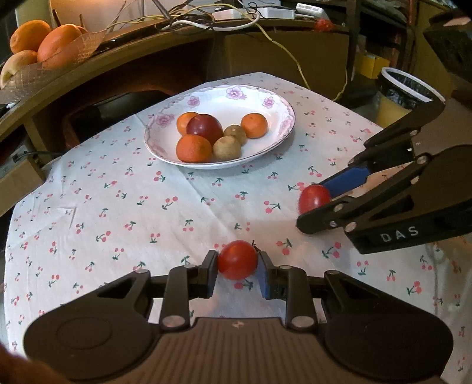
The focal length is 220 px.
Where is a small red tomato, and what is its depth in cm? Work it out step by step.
Position in the image: (237, 259)
Edge pixels: (237, 240), (237, 280)
Size in the image = 280 − 240 = 40 px
Physical size ≈ 2.8 cm
Distance from the camera = focal length × physical size ÷ size in the image = 220 × 2.8 ÷ 40 = 15.4 cm
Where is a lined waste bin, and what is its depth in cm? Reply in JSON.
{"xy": [409, 89], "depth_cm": 41.8}
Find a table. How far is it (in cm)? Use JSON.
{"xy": [118, 207], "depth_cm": 21.6}
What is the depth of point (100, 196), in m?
0.228
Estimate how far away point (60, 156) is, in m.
0.283
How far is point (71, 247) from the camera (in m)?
0.185
